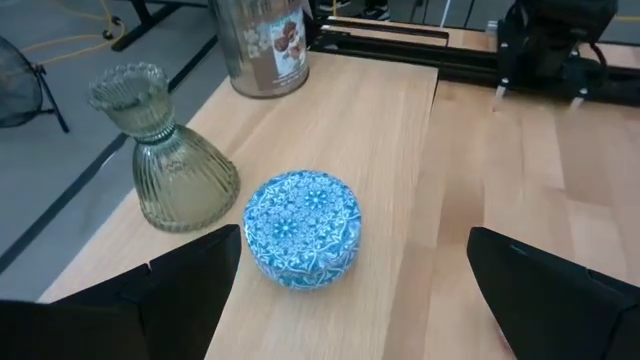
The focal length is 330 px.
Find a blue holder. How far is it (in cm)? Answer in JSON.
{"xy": [303, 229], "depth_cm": 16.3}
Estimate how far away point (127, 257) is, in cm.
20.1
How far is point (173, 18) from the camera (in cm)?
257.9
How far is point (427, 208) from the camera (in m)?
0.384
